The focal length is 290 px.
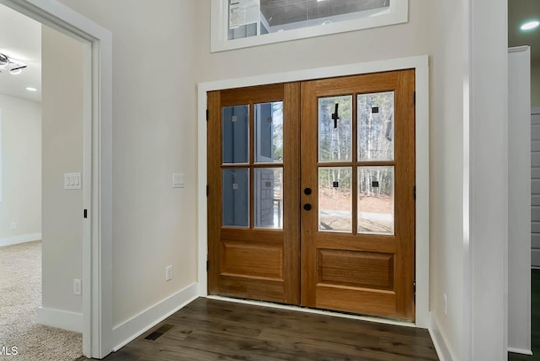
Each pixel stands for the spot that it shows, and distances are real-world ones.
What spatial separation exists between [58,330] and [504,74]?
3262 millimetres

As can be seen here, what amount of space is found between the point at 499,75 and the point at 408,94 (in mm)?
920

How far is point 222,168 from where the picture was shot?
279cm

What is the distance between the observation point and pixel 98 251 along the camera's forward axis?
6.04ft

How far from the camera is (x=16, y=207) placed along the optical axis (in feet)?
17.8

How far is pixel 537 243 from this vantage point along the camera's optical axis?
3.88m

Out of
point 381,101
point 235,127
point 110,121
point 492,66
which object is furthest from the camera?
point 235,127

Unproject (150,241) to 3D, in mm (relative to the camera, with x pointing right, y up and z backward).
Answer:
(-945, -484, -2308)

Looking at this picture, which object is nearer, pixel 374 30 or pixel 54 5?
pixel 54 5

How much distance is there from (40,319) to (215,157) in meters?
1.91

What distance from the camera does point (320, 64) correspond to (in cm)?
248

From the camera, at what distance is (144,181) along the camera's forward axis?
7.36 ft

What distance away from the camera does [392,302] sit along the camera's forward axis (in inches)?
90.5

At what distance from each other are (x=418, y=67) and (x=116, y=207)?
244 centimetres

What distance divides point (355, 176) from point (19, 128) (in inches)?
246

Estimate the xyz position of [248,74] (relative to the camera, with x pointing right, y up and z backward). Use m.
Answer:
(-0.20, 0.99, -2.69)

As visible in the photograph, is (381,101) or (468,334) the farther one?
(381,101)

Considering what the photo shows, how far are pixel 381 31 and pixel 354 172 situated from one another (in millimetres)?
1152

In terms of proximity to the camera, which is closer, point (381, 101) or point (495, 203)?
point (495, 203)

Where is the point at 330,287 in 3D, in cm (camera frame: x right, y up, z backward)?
(51, -90, -245)

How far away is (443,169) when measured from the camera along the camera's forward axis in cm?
192

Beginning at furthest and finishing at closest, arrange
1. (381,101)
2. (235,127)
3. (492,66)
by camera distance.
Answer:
(235,127), (381,101), (492,66)

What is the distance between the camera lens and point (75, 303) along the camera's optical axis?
2.21m
